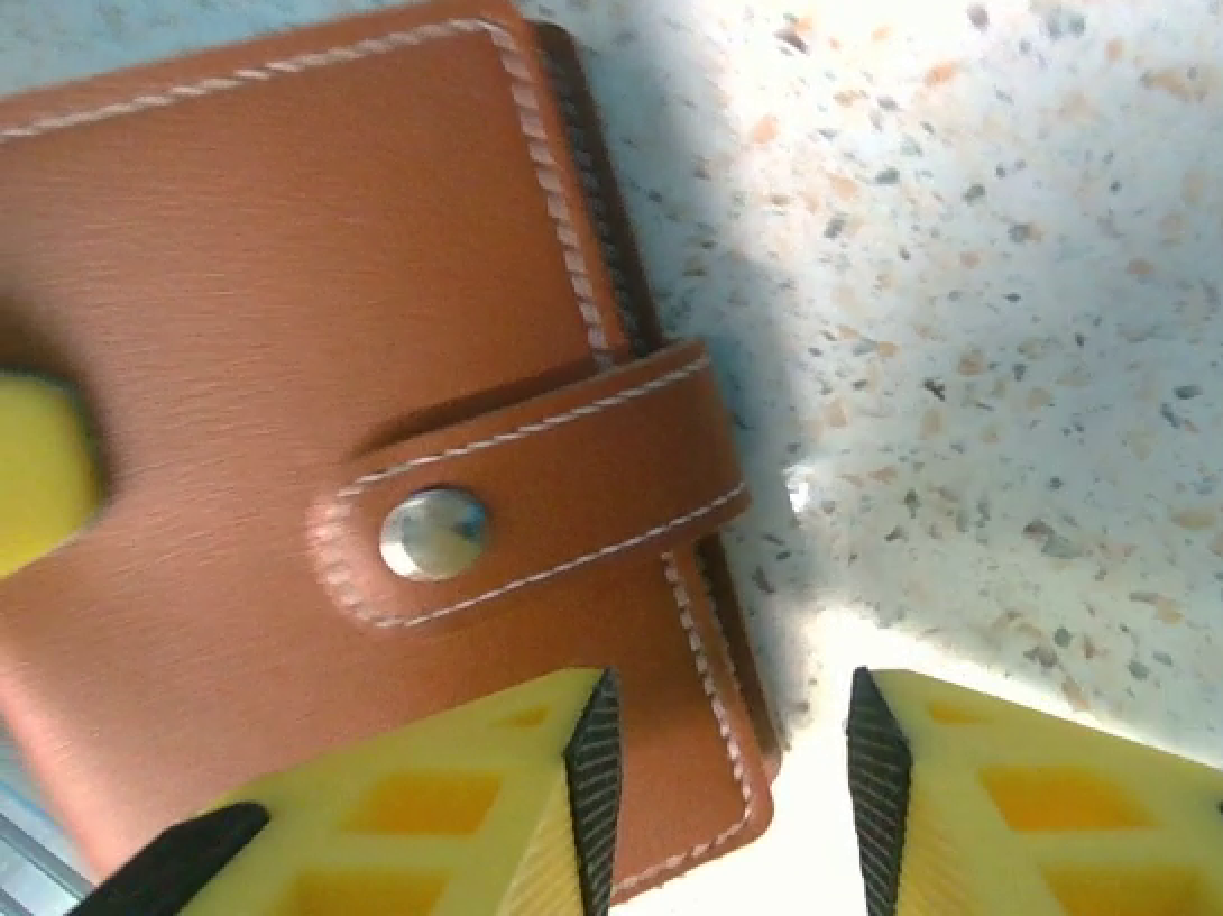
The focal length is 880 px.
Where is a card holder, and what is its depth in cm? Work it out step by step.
Location: (292, 288)
Edge pixels: (102, 446), (732, 446)
Size in the image = 732 - 102 = 630 px
True size ~ 6.5 cm
Depth = focal length * true size / size in the image = 880 * 6.5 / 630 = 9.1 cm
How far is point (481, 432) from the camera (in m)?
0.09
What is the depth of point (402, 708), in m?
0.10
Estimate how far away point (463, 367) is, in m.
0.09
